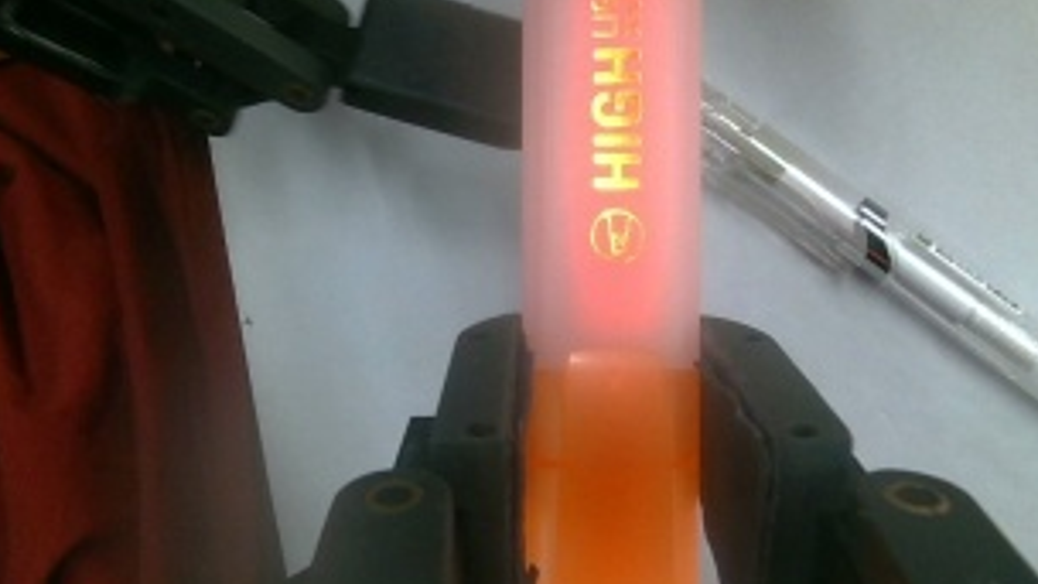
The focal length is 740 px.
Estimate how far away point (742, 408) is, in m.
0.08
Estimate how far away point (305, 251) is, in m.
0.18
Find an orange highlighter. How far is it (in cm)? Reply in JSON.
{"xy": [609, 11], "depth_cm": 8.0}
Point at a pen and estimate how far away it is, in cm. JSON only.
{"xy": [763, 169], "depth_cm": 15.5}
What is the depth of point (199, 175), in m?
0.29
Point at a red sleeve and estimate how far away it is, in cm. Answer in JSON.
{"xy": [42, 476], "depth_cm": 23.2}
